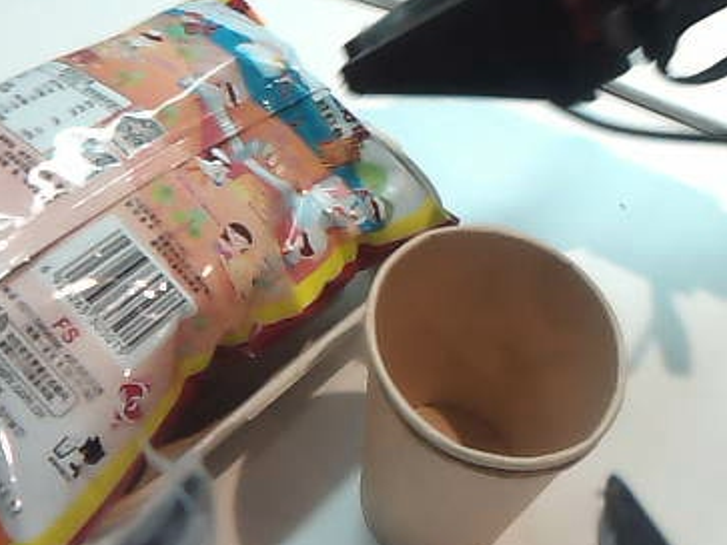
> gap between jaw tips and the cup? Answer in a sentence.
The distance from the fingertips to the cup is 9.0 inches.
> distance from fingertips to the bag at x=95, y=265? Answer in a sentence.
The distance from the fingertips to the bag is 7.0 inches.
